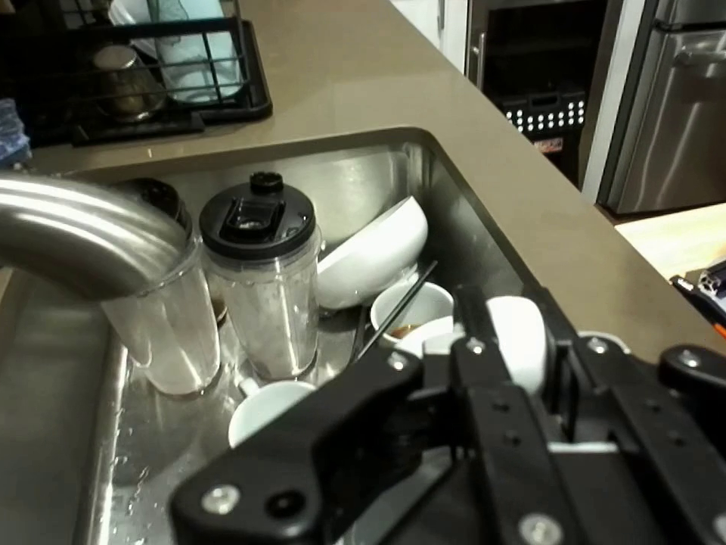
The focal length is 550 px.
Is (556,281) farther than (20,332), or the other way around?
(20,332)

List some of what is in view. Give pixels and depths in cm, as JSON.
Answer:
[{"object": "dish rack", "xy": [252, 82], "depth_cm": 66.5}, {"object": "pale handle", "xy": [519, 341], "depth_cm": 14.0}]

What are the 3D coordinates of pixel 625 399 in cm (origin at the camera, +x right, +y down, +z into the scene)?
(4.7, 2.3, 9.6)

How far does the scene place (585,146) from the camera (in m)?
2.027

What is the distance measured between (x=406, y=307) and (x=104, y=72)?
40.1cm

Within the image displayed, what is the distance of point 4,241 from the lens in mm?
200

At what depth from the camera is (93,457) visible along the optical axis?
1.757ft

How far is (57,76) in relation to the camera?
1.977 ft

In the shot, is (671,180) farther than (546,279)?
Yes

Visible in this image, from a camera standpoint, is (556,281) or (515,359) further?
(556,281)

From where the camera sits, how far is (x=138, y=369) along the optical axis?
0.619m

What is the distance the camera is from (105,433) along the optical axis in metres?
0.559

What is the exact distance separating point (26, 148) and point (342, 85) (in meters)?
0.370

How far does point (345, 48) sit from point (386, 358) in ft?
2.628

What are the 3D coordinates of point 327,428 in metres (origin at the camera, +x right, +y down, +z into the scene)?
(-0.006, 0.028, 0.099)

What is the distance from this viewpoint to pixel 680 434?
8.7cm

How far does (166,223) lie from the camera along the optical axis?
0.764 ft

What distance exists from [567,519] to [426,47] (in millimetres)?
846
